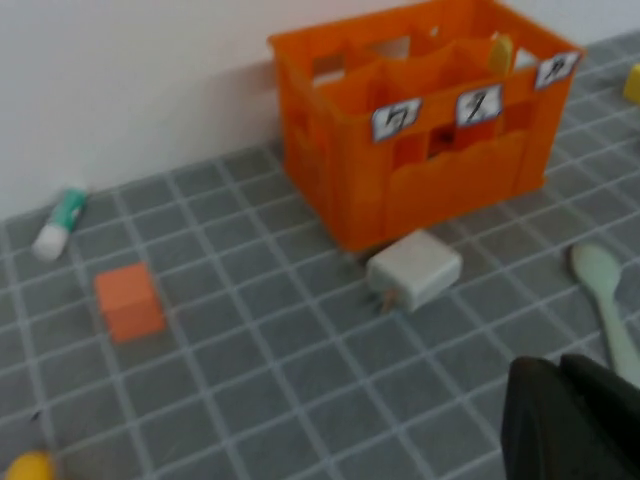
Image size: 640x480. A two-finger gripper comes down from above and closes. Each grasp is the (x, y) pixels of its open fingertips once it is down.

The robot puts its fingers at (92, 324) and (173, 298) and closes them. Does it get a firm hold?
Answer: Yes

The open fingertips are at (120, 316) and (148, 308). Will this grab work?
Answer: No

